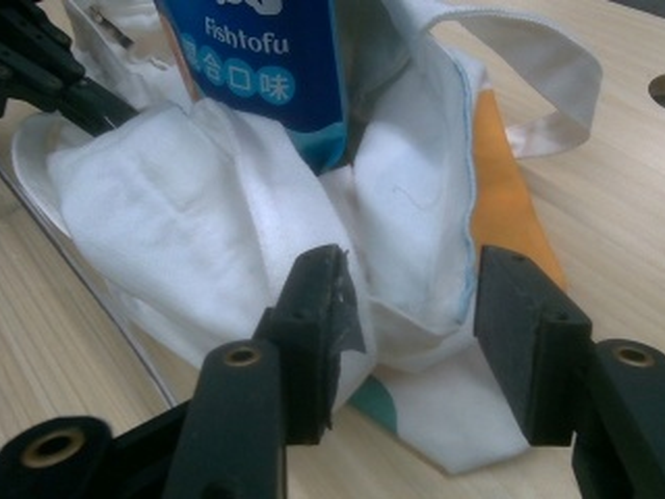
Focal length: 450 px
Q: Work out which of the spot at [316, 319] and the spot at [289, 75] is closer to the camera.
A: the spot at [316, 319]
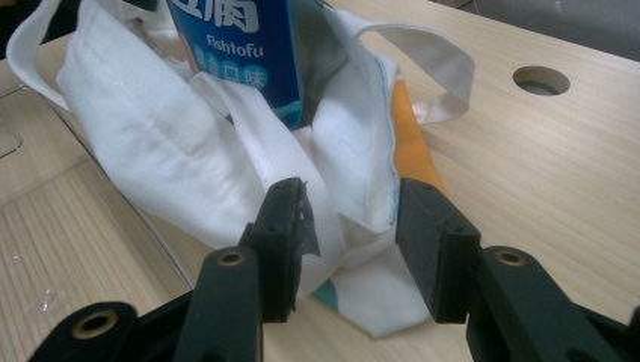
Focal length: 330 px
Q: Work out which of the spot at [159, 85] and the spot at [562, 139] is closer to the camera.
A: the spot at [159, 85]
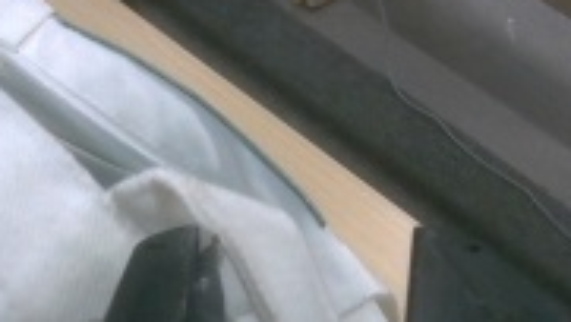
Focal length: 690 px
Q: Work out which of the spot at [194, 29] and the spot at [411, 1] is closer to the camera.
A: the spot at [194, 29]
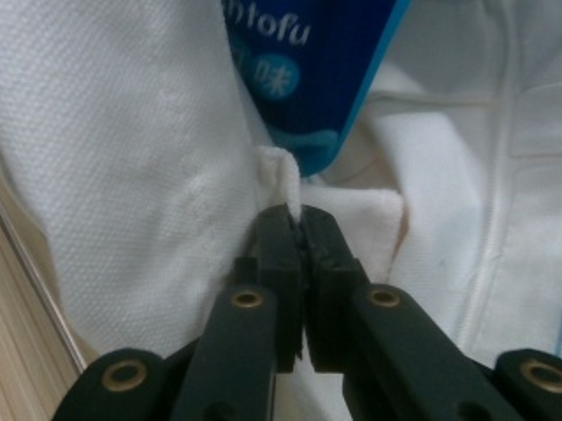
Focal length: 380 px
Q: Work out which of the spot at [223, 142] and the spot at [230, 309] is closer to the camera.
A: the spot at [230, 309]
